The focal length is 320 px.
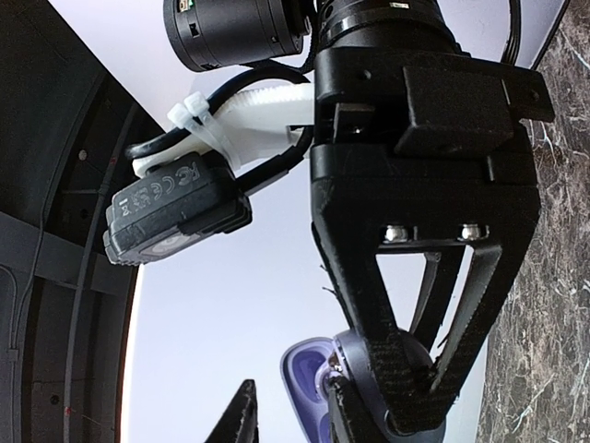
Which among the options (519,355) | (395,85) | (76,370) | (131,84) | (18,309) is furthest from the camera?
(76,370)

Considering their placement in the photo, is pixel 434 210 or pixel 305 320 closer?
pixel 434 210

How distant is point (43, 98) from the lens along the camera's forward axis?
5.915 ft

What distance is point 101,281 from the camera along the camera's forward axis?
2226 mm

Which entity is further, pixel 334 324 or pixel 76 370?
pixel 76 370

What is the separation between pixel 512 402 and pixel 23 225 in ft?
8.031

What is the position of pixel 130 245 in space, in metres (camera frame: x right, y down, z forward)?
(-0.051, 0.007, 0.095)

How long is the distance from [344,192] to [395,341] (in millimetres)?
42

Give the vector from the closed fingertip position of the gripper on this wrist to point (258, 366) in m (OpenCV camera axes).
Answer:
(-0.073, 0.302, 0.633)

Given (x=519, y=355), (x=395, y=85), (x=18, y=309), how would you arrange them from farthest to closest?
(x=18, y=309)
(x=519, y=355)
(x=395, y=85)

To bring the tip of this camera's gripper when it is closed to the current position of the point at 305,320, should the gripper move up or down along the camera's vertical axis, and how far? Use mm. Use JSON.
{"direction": "down", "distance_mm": 184}

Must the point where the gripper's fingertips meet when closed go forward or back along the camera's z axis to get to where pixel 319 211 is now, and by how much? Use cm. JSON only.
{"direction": "back", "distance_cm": 1.8}

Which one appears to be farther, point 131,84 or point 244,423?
point 131,84

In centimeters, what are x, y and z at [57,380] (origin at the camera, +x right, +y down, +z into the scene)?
(-183.6, 126.2, 184.2)

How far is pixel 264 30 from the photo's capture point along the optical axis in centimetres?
12.2

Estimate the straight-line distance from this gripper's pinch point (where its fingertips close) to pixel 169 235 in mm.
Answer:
65

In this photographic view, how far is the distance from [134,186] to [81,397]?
3081 mm

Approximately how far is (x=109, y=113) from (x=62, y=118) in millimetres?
543

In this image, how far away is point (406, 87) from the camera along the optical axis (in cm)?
6.1

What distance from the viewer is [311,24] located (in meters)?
0.131

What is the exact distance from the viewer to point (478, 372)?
598 millimetres

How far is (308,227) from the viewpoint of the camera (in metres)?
0.823

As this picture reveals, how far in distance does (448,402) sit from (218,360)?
0.766m

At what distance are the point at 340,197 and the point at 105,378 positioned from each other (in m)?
2.957

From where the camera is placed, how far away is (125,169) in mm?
2553

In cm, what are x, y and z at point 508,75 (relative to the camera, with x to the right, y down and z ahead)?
(5.6, -3.7, 6.0)

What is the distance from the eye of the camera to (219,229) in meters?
0.108
